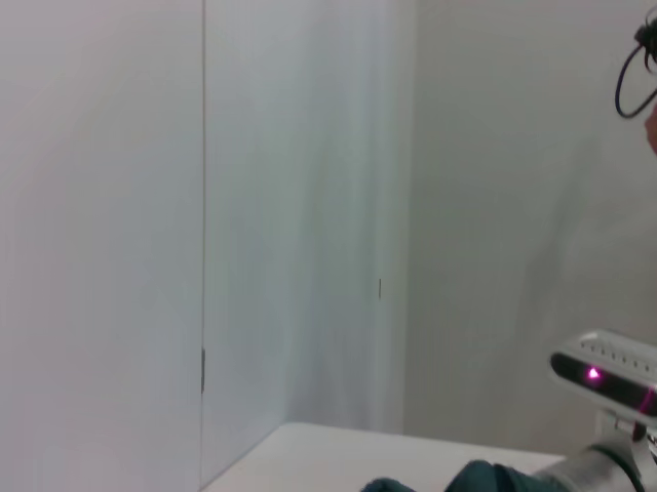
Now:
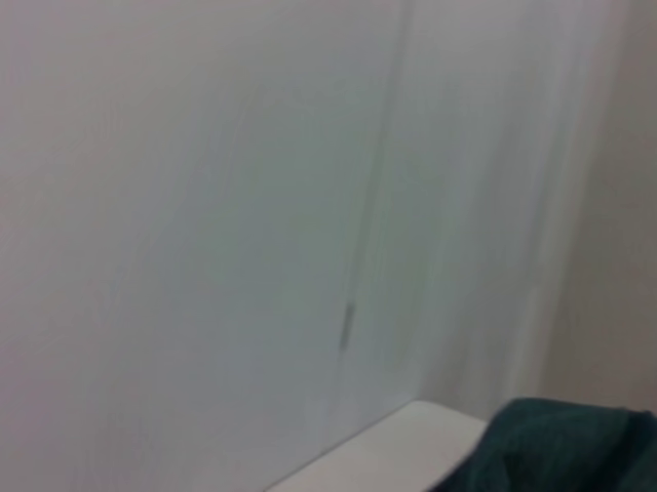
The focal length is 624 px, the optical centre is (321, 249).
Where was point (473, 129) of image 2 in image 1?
[283, 186]
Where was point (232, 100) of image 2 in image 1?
[53, 211]
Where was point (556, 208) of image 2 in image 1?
[377, 234]
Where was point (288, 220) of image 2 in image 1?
[123, 298]
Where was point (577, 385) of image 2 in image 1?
[428, 384]
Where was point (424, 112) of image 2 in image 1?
[233, 181]
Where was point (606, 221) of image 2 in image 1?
[425, 236]
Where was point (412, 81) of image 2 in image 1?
[217, 159]
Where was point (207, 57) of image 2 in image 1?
[25, 182]
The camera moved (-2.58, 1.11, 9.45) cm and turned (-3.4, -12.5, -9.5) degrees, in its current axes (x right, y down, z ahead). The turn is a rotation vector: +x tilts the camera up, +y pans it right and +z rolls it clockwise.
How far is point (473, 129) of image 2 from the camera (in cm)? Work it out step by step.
In image 1: (283, 186)
Lens distortion: small
With the camera's turn undone = (283, 186) rotated by (3.4, 12.5, 9.5) degrees = (434, 153)
Parallax in x = 434 - 473 = -39 px
Pixels from centre = 434 - 321 = 113 px
Depth = (focal length * move right - pixels from centre * move ahead) / parallax = (624 * (-2.58) - 113 * 9.45) / (-39) = (-1609.92 - 1067.85) / (-39) = -2677.77 / (-39) = 68.7 cm
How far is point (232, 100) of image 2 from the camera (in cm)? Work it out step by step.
In image 1: (53, 211)
Lens distortion: small
With the camera's turn undone = (53, 211) rotated by (3.4, 12.5, 9.5) degrees = (213, 147)
Parallax in y = 147 - 100 = 47 px
Pixels from centre = 147 - 249 = -102 px
Depth = (focal length * move down - pixels from centre * move ahead) / parallax = (624 * 1.11 - (-102) * 9.45) / 47 = (692.64 - (-963.9)) / 47 = 1656.54 / 47 = 35.2 cm
